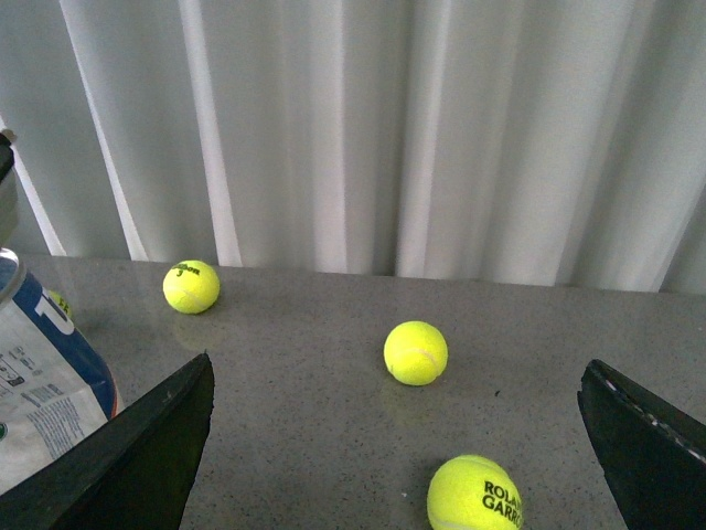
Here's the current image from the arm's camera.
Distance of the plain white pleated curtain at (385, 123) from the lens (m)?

0.577 meters

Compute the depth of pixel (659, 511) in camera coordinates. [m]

0.077 meters

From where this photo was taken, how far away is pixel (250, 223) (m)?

0.657 meters

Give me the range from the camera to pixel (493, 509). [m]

0.289 meters

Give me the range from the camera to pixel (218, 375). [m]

0.486 meters

